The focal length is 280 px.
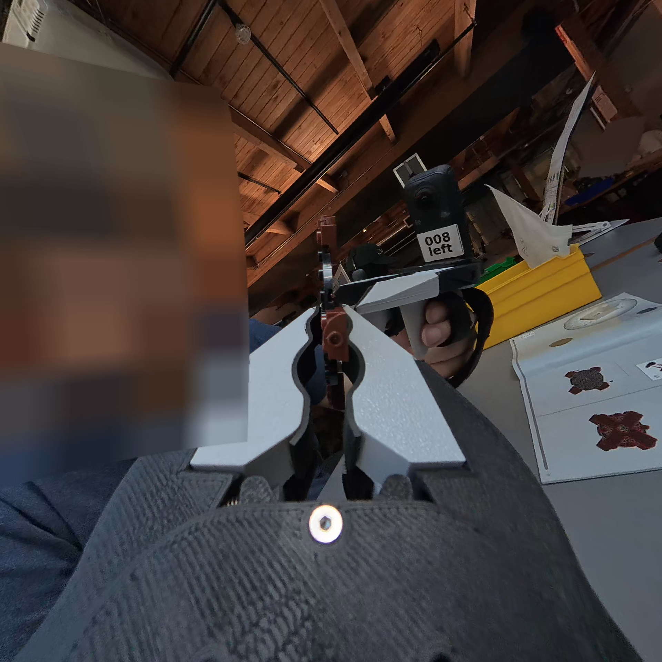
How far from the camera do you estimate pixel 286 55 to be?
265.5 centimetres

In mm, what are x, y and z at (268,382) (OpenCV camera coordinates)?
(-20, 16, 87)

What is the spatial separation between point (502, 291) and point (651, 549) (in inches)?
17.80

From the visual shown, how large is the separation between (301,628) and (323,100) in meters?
4.42

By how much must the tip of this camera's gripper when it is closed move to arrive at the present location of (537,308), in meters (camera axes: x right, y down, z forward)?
(0.388, -0.028, 0.366)

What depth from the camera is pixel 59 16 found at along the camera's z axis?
1.14m

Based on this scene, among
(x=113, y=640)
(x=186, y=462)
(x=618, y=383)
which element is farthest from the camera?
(x=618, y=383)

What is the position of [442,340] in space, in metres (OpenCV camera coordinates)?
(0.087, 0.008, 0.218)

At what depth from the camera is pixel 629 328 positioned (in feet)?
1.08

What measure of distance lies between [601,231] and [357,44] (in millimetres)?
3467

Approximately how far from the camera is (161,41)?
2.08m

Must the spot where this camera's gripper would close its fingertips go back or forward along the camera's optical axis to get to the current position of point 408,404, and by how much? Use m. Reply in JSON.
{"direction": "back", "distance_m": 0.074}

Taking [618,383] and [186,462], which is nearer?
[186,462]

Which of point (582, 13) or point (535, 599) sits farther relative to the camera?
point (582, 13)

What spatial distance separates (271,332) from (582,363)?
1.474 feet

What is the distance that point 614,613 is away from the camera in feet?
0.45

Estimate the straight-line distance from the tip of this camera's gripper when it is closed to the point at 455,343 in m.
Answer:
0.14

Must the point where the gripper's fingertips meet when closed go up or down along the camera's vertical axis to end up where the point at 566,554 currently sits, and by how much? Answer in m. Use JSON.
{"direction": "down", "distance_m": 0.053}

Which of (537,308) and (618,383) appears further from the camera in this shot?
(537,308)

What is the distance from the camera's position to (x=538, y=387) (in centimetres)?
34.4

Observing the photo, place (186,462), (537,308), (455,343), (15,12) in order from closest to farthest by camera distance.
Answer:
(186,462)
(455,343)
(537,308)
(15,12)

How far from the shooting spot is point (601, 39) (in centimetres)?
454.1

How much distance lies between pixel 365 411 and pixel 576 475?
0.24m

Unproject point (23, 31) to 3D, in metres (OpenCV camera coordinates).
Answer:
(-1.320, -1.285, 1.191)

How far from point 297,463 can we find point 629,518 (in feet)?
0.74

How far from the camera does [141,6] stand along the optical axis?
1857 mm

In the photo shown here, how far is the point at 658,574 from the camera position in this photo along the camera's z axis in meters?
0.14
